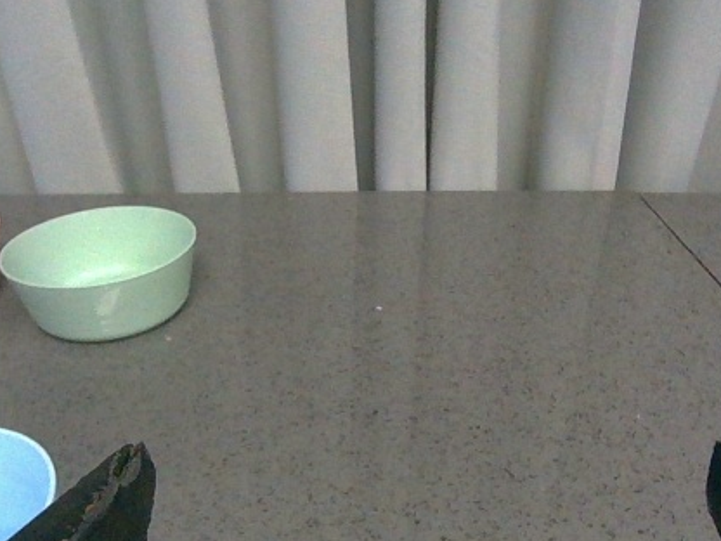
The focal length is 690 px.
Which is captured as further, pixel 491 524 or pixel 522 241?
pixel 522 241

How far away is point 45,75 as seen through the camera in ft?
1.942

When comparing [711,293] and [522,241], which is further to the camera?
[522,241]

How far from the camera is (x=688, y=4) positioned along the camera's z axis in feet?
1.854

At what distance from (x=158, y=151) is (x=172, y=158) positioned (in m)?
0.024

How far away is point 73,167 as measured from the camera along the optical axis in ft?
2.082

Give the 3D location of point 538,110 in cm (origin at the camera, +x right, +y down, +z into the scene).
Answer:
(16.1, -14.5, 63.5)

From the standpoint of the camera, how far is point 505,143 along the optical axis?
2.104 feet

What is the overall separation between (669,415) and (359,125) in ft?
1.275

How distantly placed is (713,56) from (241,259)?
0.427 meters

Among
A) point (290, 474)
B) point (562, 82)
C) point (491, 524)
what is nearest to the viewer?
point (491, 524)

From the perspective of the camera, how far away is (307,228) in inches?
22.18

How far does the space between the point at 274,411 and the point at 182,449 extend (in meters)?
0.050

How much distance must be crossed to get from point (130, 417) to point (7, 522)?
12.6 cm

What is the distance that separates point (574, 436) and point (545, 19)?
398 mm

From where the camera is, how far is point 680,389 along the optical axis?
1.207 feet

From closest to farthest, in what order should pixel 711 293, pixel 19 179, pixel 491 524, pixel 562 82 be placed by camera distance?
pixel 491 524, pixel 711 293, pixel 562 82, pixel 19 179

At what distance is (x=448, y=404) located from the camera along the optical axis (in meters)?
0.357

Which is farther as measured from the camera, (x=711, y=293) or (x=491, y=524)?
(x=711, y=293)

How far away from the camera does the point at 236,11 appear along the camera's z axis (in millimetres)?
586

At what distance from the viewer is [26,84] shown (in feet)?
1.958

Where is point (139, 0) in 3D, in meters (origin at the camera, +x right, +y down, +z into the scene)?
(-0.183, -0.223, 0.578)

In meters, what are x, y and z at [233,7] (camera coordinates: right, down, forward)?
(-0.106, -0.219, 0.584)
